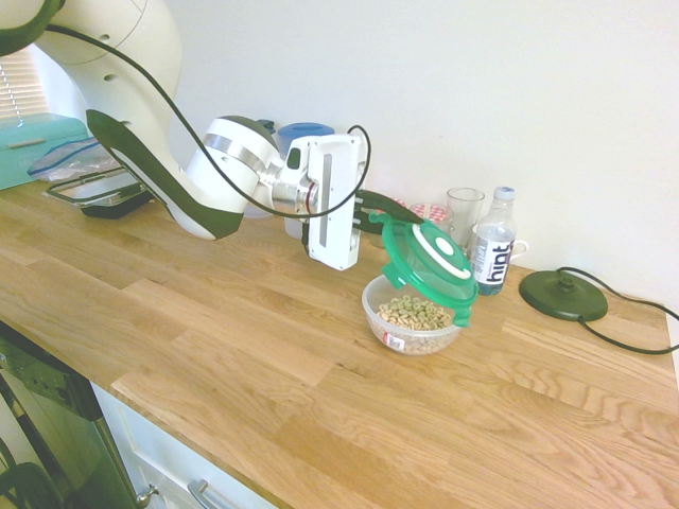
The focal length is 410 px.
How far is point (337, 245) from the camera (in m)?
0.621
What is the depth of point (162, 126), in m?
0.424
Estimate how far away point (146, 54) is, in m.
0.366
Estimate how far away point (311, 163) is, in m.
0.588
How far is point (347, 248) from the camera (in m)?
0.620
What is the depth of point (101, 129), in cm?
40.0
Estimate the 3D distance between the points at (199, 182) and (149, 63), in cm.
19.2
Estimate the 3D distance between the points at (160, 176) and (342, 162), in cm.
23.3
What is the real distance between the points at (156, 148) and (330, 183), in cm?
23.8
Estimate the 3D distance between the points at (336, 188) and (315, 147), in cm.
6.3
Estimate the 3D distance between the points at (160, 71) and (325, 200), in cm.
28.2
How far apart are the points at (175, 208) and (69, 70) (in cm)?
19.3
